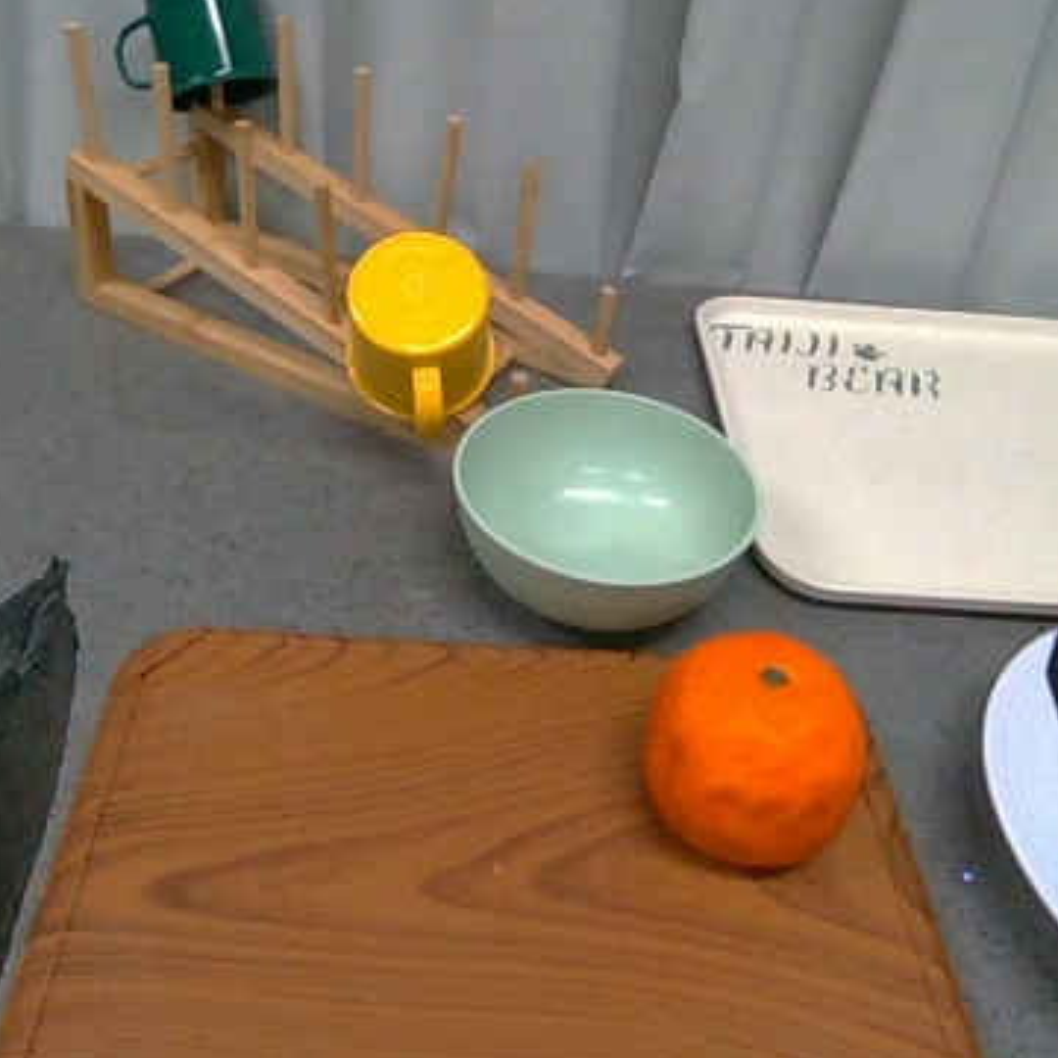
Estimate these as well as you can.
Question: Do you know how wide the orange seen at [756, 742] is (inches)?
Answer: 2.8

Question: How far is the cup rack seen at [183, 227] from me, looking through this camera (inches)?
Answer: 25.8

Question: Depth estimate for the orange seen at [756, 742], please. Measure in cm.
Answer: 37.6

